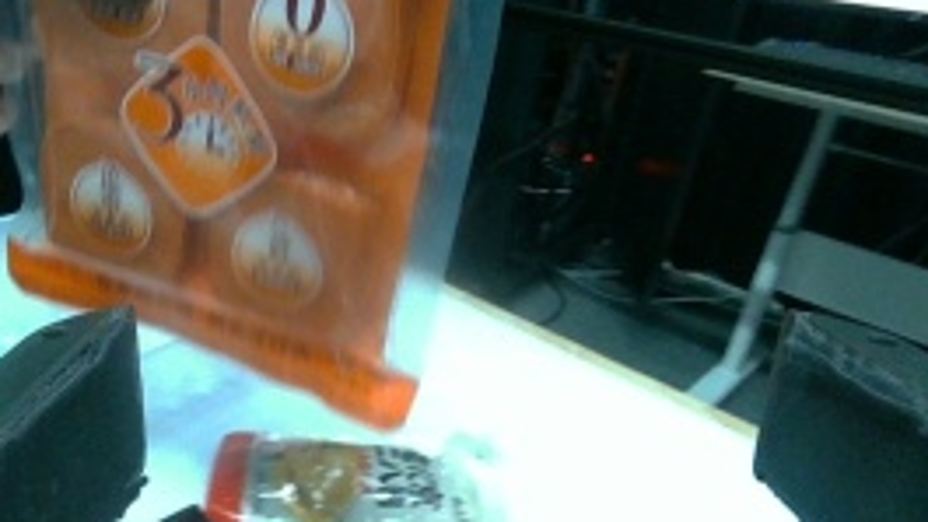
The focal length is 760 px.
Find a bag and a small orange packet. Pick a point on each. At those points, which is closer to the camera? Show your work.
Bag: at (246, 159), depth ≈ 25.4 cm
Small orange packet: at (351, 488), depth ≈ 42.0 cm
Compare the depths: 25.4 < 42.0
Closer: bag
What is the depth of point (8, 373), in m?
0.078
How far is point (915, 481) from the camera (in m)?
0.070
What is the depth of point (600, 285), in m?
2.168
